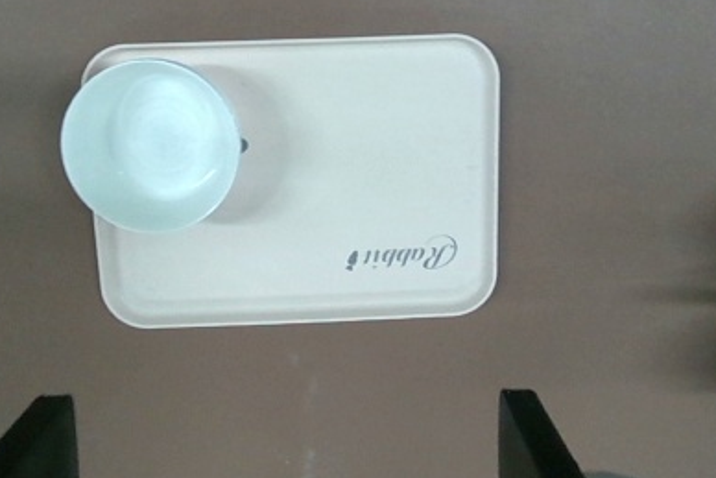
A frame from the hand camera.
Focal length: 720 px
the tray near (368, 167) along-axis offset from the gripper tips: 0.385 m.
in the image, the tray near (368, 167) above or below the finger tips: Above.
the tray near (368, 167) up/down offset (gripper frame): Up: 0.004 m.
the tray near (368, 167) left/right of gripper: Right.
